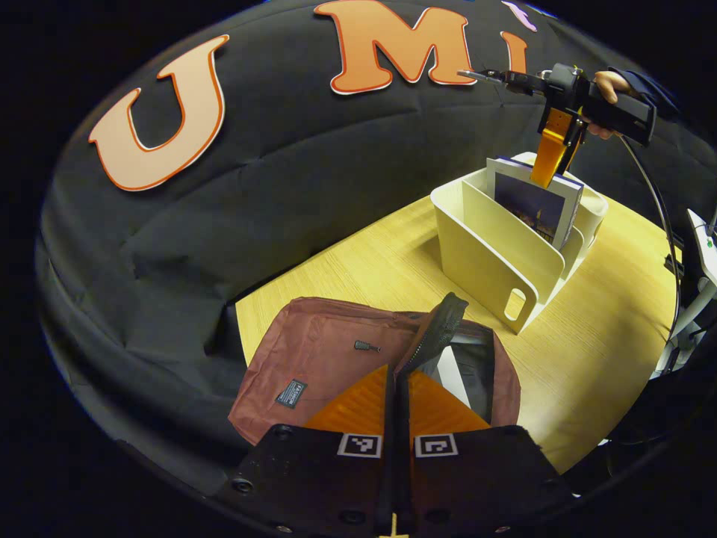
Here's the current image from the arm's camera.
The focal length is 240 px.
> What's the depth of the spot at pixel (193, 243) in this frame? Reply in plain English.
Close to 40.9 centimetres.
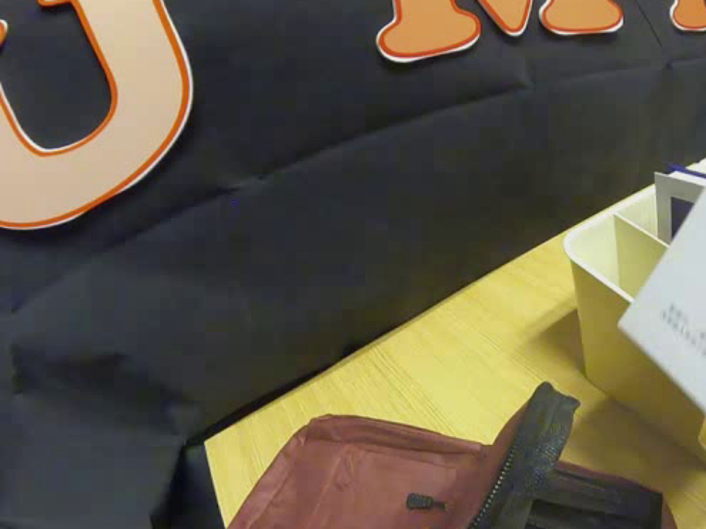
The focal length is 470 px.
> What's the depth of the spot at pixel (581, 506) in this frame? Reply in plain English.
Close to 25.1 centimetres.
